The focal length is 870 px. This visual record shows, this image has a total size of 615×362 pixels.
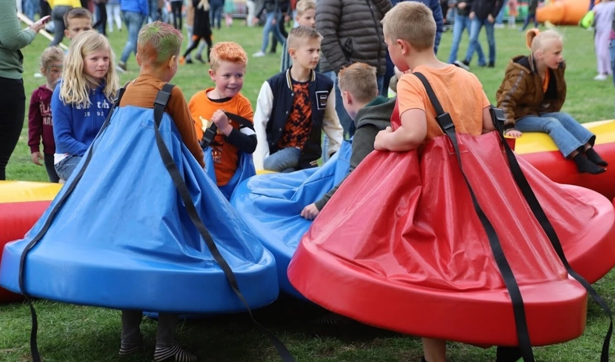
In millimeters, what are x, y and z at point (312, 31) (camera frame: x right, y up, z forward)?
(34, 1065, 6185)

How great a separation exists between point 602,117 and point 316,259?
8.97m

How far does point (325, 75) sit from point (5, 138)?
2.36m

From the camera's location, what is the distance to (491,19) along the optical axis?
16988mm

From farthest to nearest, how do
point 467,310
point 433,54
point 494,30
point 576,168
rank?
point 494,30
point 576,168
point 433,54
point 467,310

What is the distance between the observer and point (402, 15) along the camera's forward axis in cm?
395

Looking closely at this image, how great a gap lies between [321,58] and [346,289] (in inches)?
181

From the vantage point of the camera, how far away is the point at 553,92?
705 centimetres

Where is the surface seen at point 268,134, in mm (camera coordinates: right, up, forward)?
(-284, 337, 6303)

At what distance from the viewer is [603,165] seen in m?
6.88

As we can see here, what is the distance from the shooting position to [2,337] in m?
4.71

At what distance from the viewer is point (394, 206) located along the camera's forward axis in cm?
376

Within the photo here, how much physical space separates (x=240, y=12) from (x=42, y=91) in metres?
28.6

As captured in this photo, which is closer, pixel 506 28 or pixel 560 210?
pixel 560 210

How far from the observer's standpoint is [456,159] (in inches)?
150

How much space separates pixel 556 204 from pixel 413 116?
1.02 meters

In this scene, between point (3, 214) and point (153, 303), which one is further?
point (3, 214)

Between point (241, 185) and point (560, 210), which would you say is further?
point (241, 185)

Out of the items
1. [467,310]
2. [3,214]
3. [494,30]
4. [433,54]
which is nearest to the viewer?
[467,310]

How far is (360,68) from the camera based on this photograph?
4.81 m

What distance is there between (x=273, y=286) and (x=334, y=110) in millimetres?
2459

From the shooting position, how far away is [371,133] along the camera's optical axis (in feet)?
14.7

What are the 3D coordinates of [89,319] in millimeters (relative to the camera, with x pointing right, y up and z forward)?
(-1258, -795, 4981)
